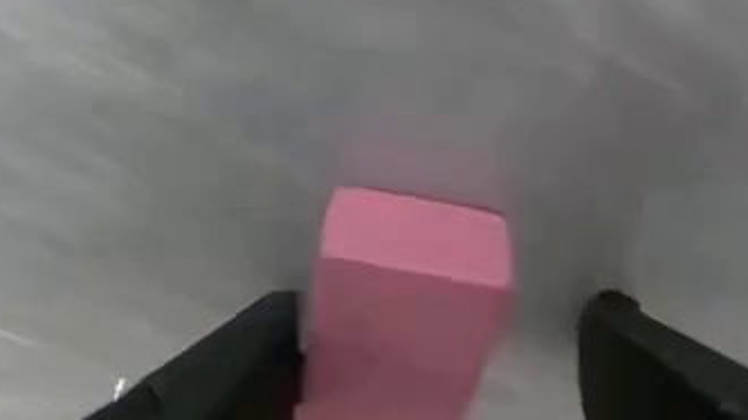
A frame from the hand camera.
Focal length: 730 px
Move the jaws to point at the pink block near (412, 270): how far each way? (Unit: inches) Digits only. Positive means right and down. (-0.3, -0.8)
